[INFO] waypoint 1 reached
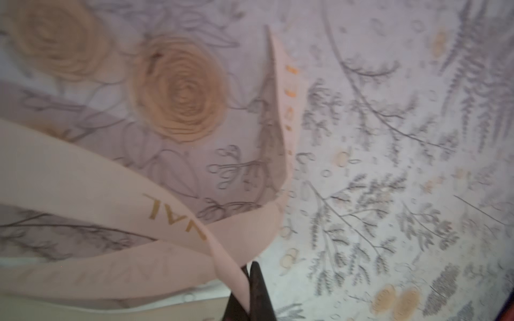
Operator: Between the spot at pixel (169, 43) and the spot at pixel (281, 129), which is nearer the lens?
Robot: The spot at pixel (169, 43)
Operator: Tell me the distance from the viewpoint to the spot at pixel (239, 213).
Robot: ~97mm
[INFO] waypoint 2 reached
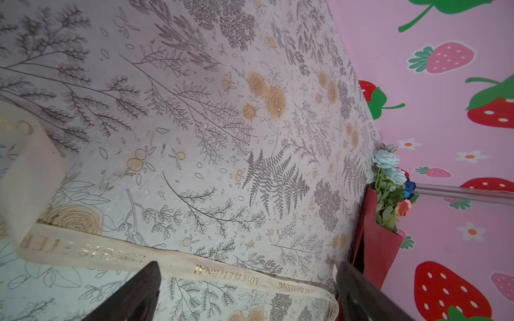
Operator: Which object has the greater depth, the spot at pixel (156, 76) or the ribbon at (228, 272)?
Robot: The ribbon at (228, 272)
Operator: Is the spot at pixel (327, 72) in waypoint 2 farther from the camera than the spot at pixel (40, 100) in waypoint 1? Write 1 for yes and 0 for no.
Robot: 1
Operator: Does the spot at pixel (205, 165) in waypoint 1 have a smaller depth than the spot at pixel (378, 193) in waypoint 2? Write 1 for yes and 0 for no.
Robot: 1
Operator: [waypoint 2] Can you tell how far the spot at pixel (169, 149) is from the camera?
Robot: ~183mm
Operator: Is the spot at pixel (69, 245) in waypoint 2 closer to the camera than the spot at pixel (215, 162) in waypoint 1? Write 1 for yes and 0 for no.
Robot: 0
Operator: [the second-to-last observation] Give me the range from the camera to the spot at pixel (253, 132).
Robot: ~90mm
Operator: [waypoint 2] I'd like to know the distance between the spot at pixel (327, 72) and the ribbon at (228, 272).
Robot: ~375mm
